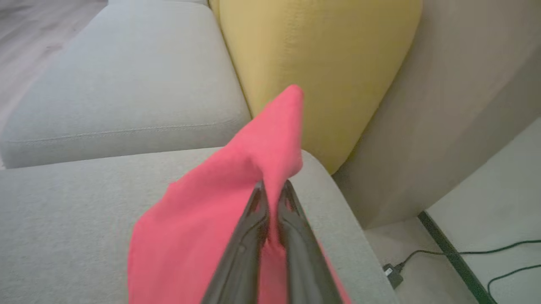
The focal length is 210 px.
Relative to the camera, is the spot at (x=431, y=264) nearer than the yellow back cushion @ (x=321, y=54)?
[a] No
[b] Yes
a
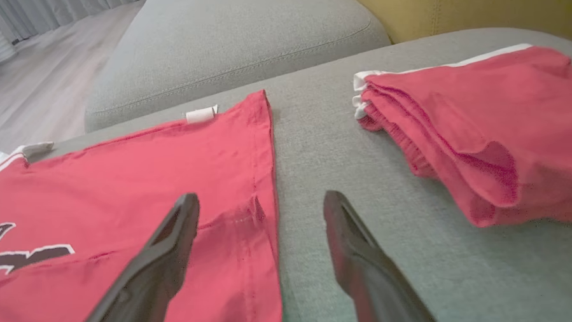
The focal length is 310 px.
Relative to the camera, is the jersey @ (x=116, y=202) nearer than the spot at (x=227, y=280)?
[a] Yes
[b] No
b
